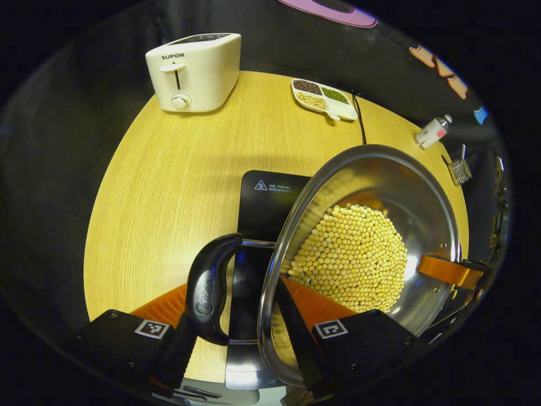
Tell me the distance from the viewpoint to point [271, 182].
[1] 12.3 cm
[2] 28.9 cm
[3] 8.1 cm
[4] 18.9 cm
4
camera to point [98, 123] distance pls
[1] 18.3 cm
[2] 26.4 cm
1
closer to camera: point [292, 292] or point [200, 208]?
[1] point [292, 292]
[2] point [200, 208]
1
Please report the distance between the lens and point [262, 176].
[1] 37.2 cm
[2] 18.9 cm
2
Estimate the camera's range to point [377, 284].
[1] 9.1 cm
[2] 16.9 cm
2
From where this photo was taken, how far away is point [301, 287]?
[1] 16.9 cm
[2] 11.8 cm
2
